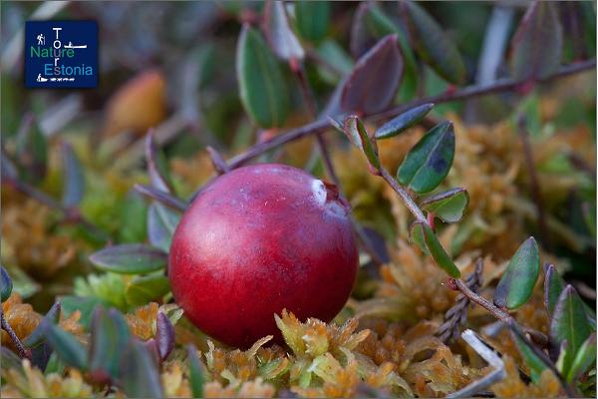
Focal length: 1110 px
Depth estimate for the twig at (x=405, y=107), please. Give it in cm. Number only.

8.9

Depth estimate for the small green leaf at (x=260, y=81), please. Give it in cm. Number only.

8.8

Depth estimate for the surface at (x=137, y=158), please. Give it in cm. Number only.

11.2

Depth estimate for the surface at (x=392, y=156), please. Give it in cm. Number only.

9.3

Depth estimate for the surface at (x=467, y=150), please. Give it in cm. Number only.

9.3

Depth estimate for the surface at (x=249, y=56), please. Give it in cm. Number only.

8.7

